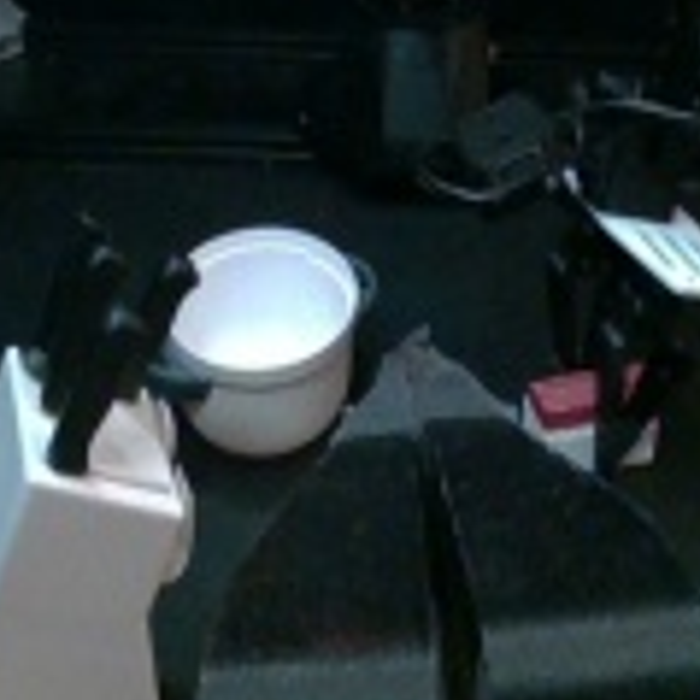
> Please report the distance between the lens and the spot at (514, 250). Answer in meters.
0.678 m
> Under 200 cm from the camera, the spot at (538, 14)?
yep
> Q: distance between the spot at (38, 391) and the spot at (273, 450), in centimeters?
19.8 cm
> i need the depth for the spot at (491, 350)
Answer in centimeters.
60.7 cm
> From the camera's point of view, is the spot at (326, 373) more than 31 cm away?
yep
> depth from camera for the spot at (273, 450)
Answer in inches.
21.0 in
